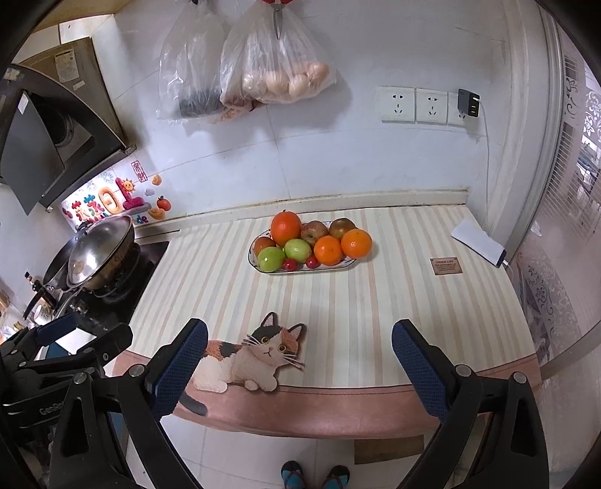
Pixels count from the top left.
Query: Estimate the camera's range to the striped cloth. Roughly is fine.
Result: approximately 14 inches
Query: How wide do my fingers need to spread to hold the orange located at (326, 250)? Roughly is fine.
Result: approximately 2 inches
